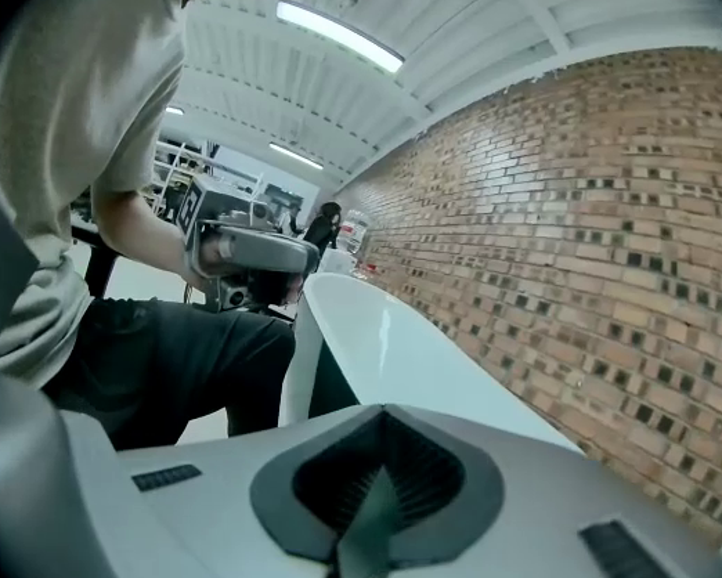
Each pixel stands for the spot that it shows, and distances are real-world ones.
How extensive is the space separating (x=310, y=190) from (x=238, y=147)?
2.236 meters

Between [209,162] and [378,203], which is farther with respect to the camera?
[209,162]

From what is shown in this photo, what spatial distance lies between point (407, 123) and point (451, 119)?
4.110ft

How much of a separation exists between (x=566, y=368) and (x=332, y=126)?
4.292 m

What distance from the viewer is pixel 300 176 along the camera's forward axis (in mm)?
4895

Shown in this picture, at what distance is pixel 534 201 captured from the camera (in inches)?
27.96

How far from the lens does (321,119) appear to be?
3.092m

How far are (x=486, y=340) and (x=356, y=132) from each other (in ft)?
12.479

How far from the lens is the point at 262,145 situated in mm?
4252

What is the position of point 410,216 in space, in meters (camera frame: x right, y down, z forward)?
(0.392, -0.596, 1.633)

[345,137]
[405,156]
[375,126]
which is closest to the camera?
[405,156]

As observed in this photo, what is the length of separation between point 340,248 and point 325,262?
0.217 metres

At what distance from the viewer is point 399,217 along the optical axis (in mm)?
1793

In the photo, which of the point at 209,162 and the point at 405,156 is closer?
the point at 405,156

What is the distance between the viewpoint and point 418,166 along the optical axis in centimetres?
178.6

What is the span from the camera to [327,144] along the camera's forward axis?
380.2 centimetres

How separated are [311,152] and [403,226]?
12.970 feet

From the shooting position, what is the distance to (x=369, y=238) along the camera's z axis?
7.281 ft

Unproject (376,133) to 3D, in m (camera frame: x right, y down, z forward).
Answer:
(0.216, -2.530, 2.986)

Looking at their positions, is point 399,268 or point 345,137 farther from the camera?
point 345,137

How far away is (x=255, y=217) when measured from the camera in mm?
239

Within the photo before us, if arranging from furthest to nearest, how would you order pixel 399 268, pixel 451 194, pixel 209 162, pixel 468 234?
pixel 209 162 → pixel 399 268 → pixel 451 194 → pixel 468 234

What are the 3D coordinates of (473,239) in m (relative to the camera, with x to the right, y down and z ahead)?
(0.576, -0.261, 0.980)
